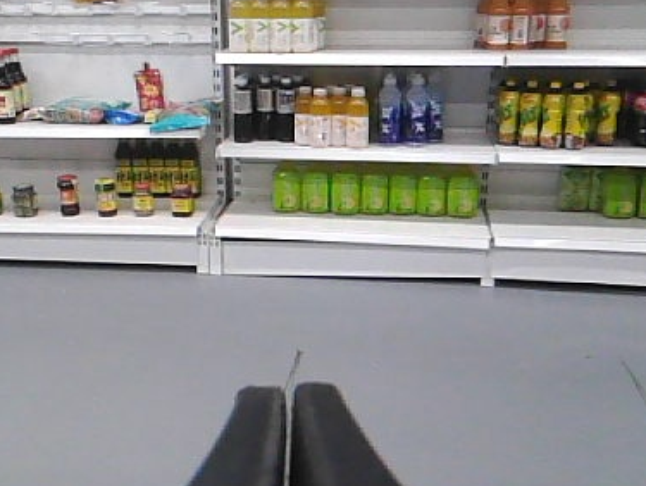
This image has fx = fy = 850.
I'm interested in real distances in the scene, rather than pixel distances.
<question>Distance between point (x=379, y=369) and point (x=496, y=2) please</question>
<answer>1.24 m</answer>
<question>how far is it point (x=340, y=218) to point (x=560, y=428)</question>
<answer>1.19 m</answer>
<question>Which is the far one, point (x=340, y=218) or point (x=379, y=369)?</question>
<answer>point (x=340, y=218)</answer>
<question>Point (x=157, y=190) — depth?</question>
<answer>2.97 m</answer>
